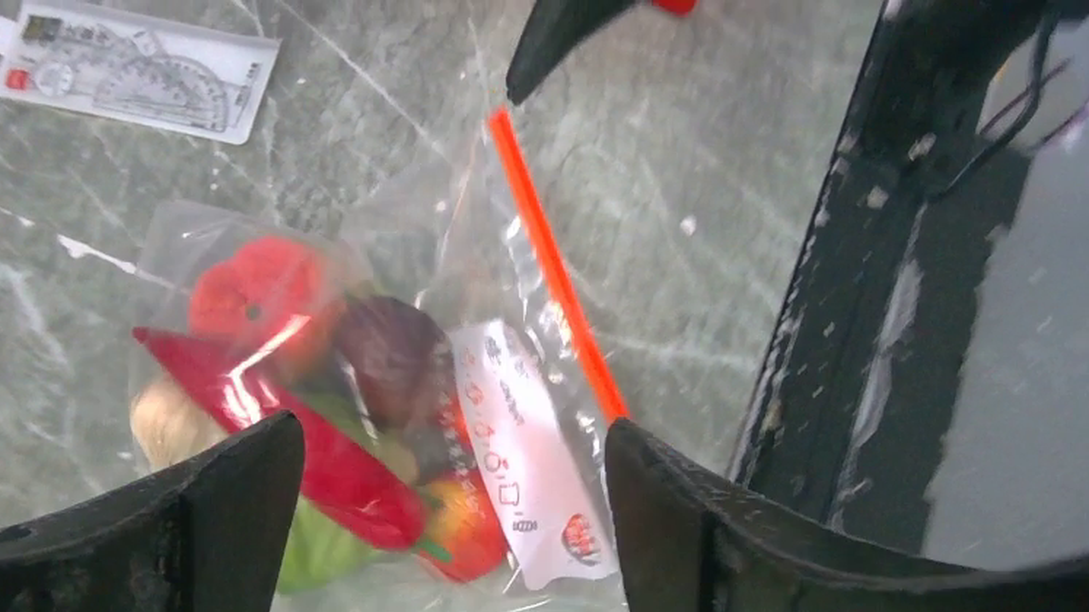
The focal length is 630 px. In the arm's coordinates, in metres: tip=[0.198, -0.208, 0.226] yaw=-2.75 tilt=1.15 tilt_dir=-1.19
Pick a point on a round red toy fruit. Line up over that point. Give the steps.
Round red toy fruit: at (462, 547)
Spot straight below the gripper: (457, 474)
Gap right in the image ~ 0.003 m
Gap up in the image ~ -0.033 m
Image right, in the arm's axes = (cos(yaw), sin(yaw)) = (cos(-2.75), sin(-2.75)) = (-0.924, -0.382)
Image up, in the arm's axes = (-sin(yaw), cos(yaw)) = (0.382, -0.924)
Move = gap right * image right + gap up * image up = 0.003 * (-0.924, -0.382) + (-0.033) * (0.382, -0.924) = (-0.015, 0.029) m
Target = tip + move = (0.198, -0.208) + (-0.015, 0.029) = (0.183, -0.179) m
Distance to move = sqrt((-0.015)**2 + 0.029**2) = 0.033 m
Lined up before moving (within 0.02 m)? 0.033 >= 0.02, so no
